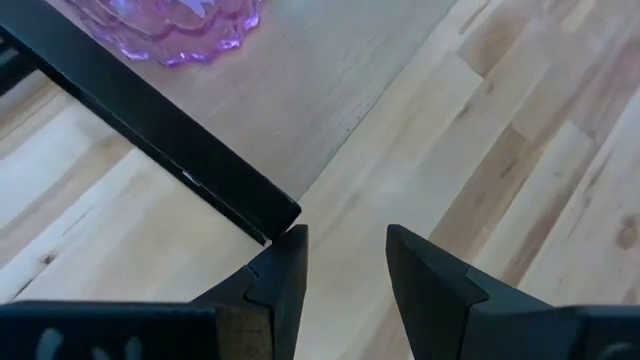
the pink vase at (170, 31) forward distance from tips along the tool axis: 20 centimeters
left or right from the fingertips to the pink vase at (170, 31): Left
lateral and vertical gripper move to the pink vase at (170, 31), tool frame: 14 centimeters left, then 8 centimeters up
